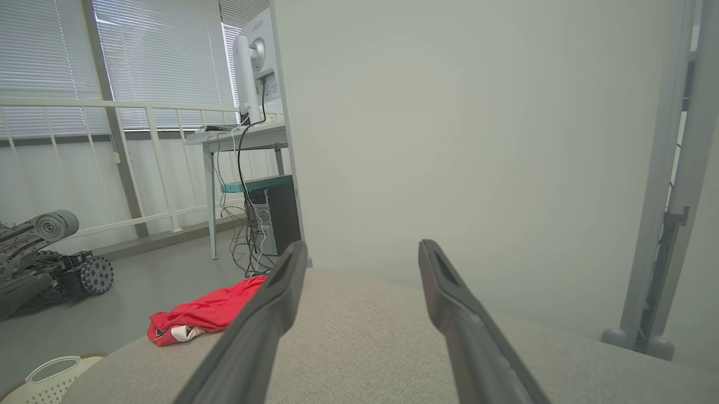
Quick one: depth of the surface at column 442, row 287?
3.4 in
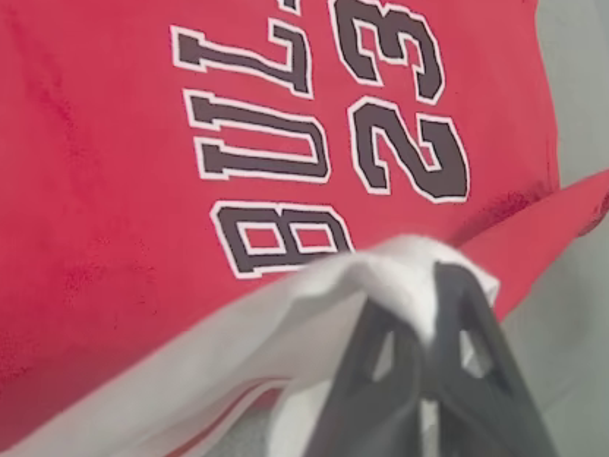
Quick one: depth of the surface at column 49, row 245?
7.6 in
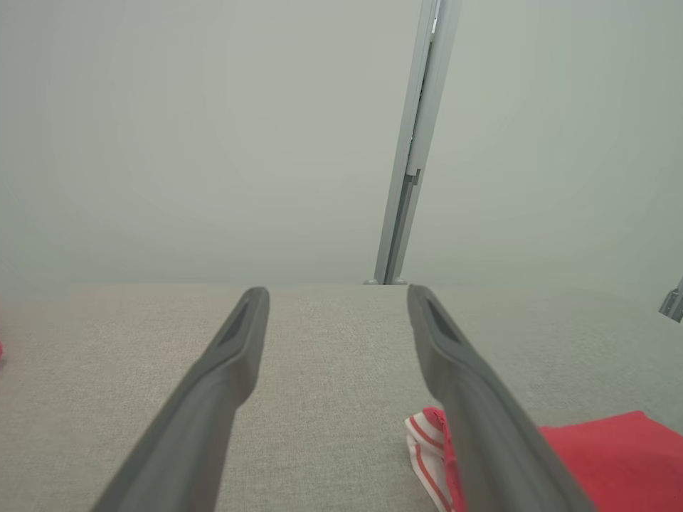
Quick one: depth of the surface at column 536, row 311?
19.6 in
